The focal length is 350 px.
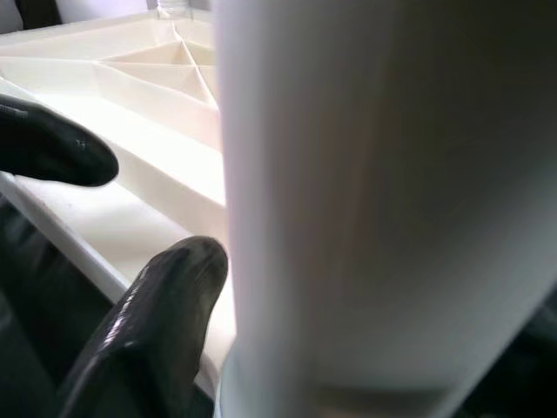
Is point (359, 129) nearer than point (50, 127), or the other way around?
point (359, 129)

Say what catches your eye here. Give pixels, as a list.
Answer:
- leg (384, 200)

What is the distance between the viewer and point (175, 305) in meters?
0.066

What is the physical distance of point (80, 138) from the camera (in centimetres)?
14.0

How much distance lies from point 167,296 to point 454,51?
0.265 feet

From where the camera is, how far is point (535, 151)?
9.6cm

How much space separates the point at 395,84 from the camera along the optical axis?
0.084m

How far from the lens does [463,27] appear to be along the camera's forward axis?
7.9 cm

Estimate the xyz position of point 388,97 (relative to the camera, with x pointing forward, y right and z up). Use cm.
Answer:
(8.5, 2.6, 2.6)

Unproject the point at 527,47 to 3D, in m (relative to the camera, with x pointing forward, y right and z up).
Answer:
(0.081, 0.057, 0.036)

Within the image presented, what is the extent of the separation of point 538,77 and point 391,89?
0.113ft

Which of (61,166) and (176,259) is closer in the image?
(176,259)

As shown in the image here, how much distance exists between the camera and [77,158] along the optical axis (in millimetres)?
140

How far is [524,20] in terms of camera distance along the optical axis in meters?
0.081

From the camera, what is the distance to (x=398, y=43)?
0.272 ft

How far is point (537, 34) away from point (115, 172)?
0.148 m

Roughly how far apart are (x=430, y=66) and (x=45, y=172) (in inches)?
5.53
